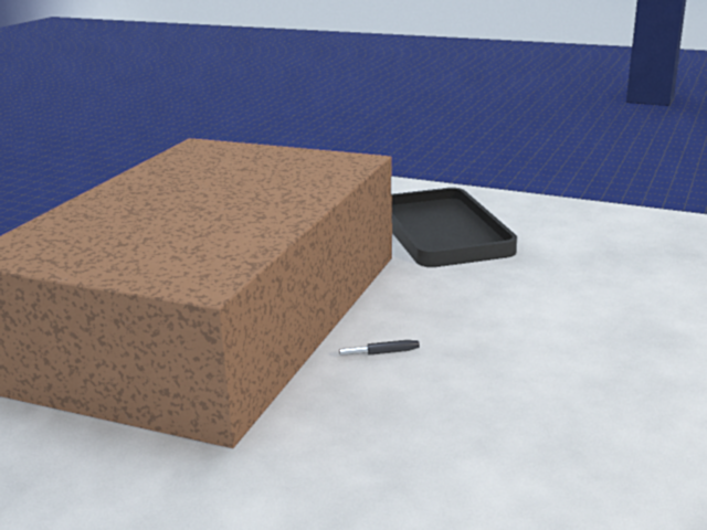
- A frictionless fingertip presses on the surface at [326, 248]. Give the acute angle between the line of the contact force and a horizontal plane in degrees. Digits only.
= 0
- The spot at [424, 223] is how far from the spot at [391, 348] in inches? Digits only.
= 8.3
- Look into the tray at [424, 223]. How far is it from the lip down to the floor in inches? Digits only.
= 0.4
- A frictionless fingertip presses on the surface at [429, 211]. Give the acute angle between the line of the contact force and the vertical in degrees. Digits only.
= 0
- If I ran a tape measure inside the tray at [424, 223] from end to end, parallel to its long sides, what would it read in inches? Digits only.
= 4.9
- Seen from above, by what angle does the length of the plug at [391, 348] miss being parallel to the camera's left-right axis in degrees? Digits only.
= 9
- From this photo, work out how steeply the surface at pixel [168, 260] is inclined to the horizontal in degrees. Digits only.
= 0
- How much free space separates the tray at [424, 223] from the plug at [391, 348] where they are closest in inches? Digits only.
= 4.7
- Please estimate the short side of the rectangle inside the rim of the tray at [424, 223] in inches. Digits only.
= 2.9
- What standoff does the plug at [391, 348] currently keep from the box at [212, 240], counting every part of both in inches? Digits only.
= 0.6
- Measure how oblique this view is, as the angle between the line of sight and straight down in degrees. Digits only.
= 66
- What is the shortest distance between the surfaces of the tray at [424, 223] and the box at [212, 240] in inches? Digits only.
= 0.6
